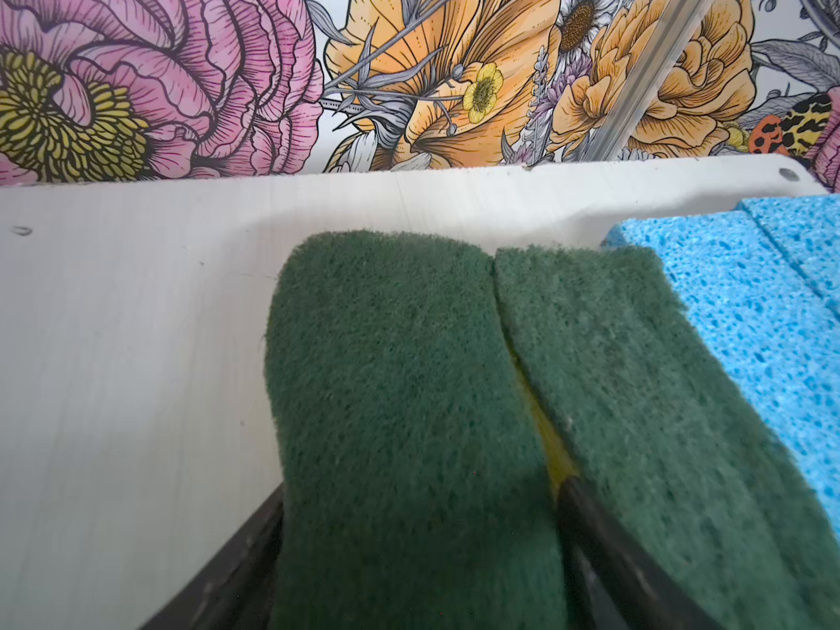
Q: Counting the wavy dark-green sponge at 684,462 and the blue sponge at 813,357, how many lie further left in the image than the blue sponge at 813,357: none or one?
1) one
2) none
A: 1) one
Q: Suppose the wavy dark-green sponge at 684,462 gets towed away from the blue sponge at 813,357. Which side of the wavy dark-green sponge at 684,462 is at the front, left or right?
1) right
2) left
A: 2) left
